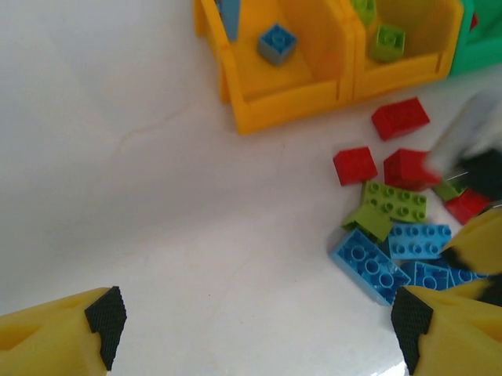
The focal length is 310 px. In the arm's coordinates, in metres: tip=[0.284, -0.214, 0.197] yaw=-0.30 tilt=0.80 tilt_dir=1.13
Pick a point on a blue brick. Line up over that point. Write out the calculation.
Blue brick: pixel (373, 272)
Where the gripper would land: (228, 299)
Offset right in the picture ≈ 0.124 m
Offset up in the picture ≈ 0.021 m
Picture right, in the arm's axes = (cos(yaw), sin(yaw)) = (cos(-0.30), sin(-0.30)) = (0.955, -0.296)
Picture up, in the arm's axes = (-sin(yaw), cos(yaw)) = (0.296, 0.955)
Move = offset right * picture right + offset up * picture up = 0.124 * (0.955, -0.296) + 0.021 * (0.296, 0.955) = (0.125, -0.017) m
Target = tip + move = (0.284, -0.214) + (0.125, -0.017) = (0.409, -0.231) m
Distance to move = sqrt(0.125^2 + (-0.017)^2) = 0.126 m
Lined up to begin with (within 0.02 m)? 0.126 >= 0.02, so no
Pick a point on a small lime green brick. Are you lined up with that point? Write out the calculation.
Small lime green brick: pixel (387, 46)
Where the gripper would land: (228, 299)
Offset right in the picture ≈ 0.174 m
Offset up in the picture ≈ 0.265 m
Picture right, in the arm's axes = (cos(yaw), sin(yaw)) = (cos(-0.30), sin(-0.30)) = (0.955, -0.296)
Picture up, in the arm's axes = (-sin(yaw), cos(yaw)) = (0.296, 0.955)
Move = offset right * picture right + offset up * picture up = 0.174 * (0.955, -0.296) + 0.265 * (0.296, 0.955) = (0.245, 0.202) m
Target = tip + move = (0.284, -0.214) + (0.245, 0.202) = (0.529, -0.012) m
Distance to move = sqrt(0.245^2 + 0.202^2) = 0.318 m
Lined up (within 0.02 m)? 0.318 >= 0.02, so no
